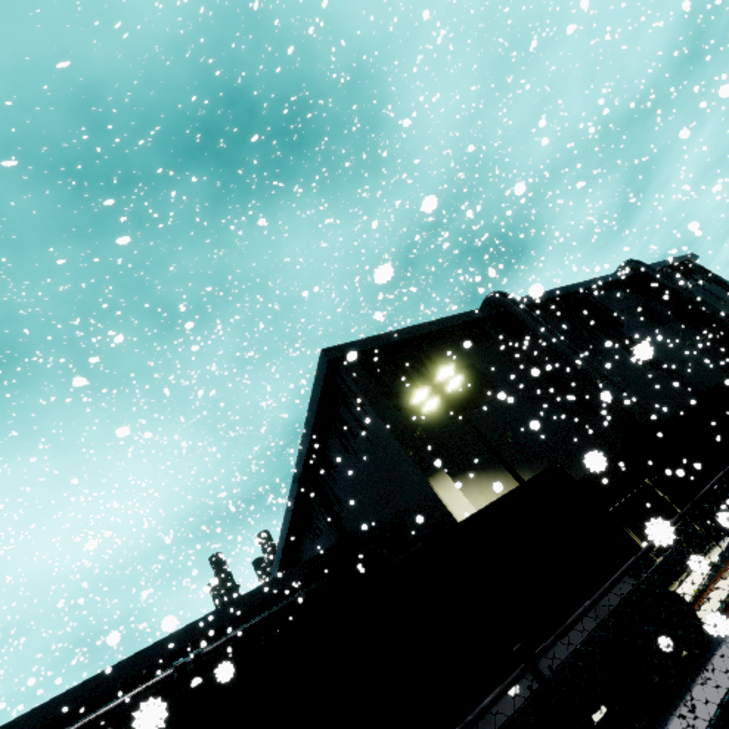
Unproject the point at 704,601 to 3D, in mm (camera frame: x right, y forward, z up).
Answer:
(8475, 11902, -5841)

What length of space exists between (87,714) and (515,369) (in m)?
24.3

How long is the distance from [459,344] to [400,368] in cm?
473

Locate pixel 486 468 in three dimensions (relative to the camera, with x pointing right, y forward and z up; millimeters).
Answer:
(5368, 20813, -4476)

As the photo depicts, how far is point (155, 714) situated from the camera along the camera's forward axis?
2.89 m

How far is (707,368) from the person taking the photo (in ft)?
102

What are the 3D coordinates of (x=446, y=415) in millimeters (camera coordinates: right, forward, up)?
(3964, 22591, -2367)

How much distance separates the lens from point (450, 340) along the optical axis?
2698 centimetres

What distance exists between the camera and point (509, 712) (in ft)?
23.4

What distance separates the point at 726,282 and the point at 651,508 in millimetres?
32542

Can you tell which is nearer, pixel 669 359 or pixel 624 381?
pixel 624 381

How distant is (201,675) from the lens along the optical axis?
20951 mm

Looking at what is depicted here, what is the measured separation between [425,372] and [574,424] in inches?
317

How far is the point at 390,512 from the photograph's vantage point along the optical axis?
23.2 metres

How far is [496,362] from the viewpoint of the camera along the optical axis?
26422 millimetres

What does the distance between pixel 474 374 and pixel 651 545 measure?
2249cm

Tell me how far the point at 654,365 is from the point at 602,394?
89.0 feet

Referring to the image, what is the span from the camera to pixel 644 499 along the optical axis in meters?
21.5

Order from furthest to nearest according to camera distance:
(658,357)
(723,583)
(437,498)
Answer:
(658,357) → (437,498) → (723,583)

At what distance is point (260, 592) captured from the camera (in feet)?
79.1

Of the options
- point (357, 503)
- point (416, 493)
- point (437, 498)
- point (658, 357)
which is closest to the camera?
point (437, 498)

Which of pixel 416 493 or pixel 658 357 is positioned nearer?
pixel 416 493

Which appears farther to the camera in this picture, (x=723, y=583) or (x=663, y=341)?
(x=663, y=341)
